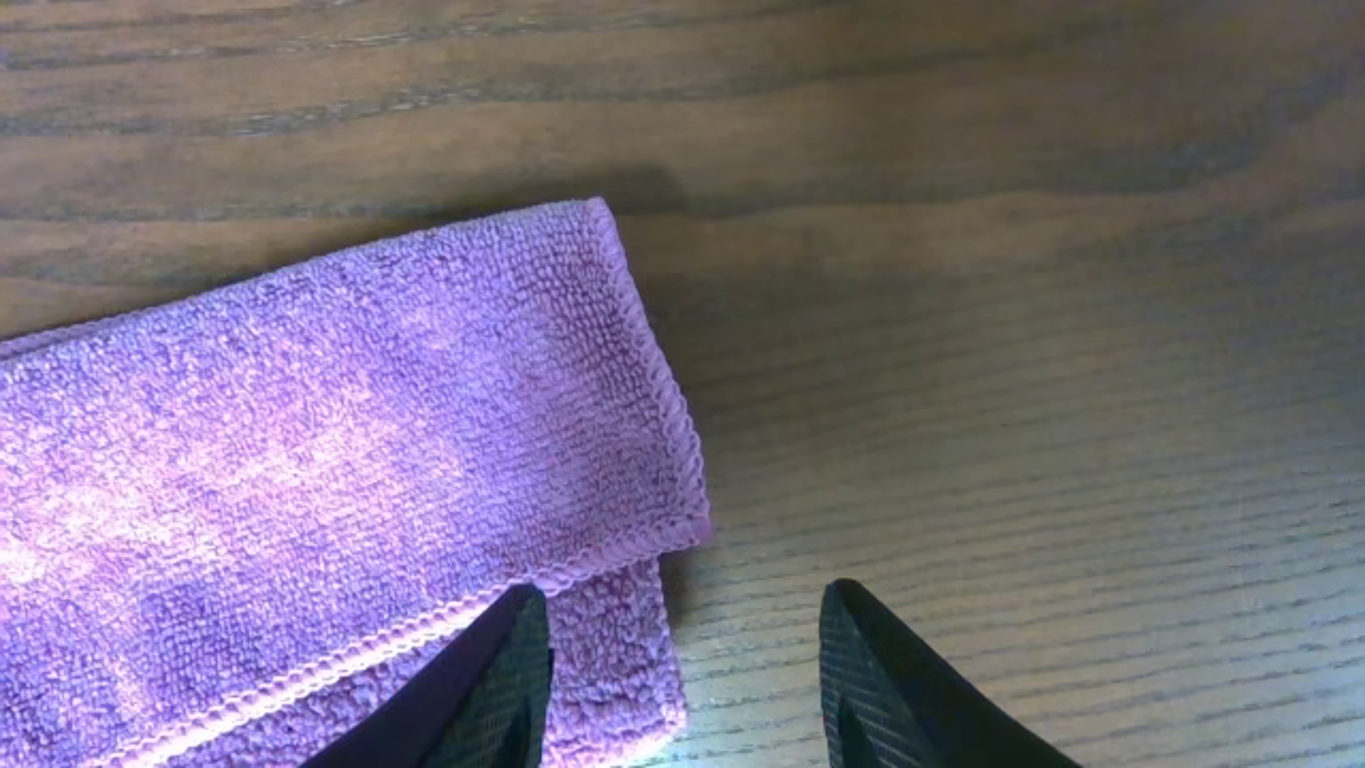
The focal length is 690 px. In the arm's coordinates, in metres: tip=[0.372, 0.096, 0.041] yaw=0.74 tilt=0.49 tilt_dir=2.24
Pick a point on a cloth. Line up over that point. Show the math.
Cloth: pixel (352, 440)
Going straight down, the gripper lands at: (669, 574)
Gap right in the picture ≈ -0.060 m
Gap up in the picture ≈ 0.025 m
Picture right, in the arm's axes = (cos(yaw), sin(yaw)) = (cos(0.74), sin(0.74)) = (0.738, 0.674)
Picture up, in the arm's axes = (-sin(yaw), cos(yaw)) = (-0.674, 0.738)
Move = gap right × picture right + gap up × picture up = -0.060 × (0.738, 0.674) + 0.025 × (-0.674, 0.738) = (-0.061, -0.022) m
Goal = tip + move = (0.372, 0.096) + (-0.061, -0.022) = (0.311, 0.074) m
Length of the move = √((-0.061)² + (-0.022)²) = 0.065 m
Lined up to begin with (within 0.02 m)? 0.065 ≥ 0.02, so no
